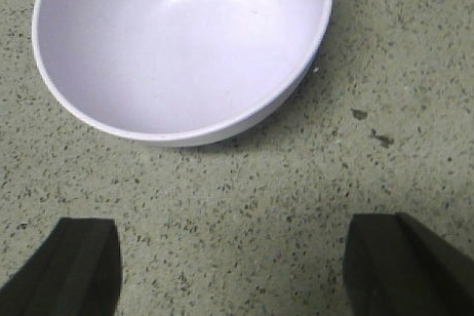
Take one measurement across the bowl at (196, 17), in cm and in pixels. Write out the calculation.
Physical span ≈ 13.3 cm
Edges: (32, 17), (329, 17)
Span in pixels = 329 - 32 = 297 px
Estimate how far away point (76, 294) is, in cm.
8.4
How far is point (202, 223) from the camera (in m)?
0.242
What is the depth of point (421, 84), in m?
0.249
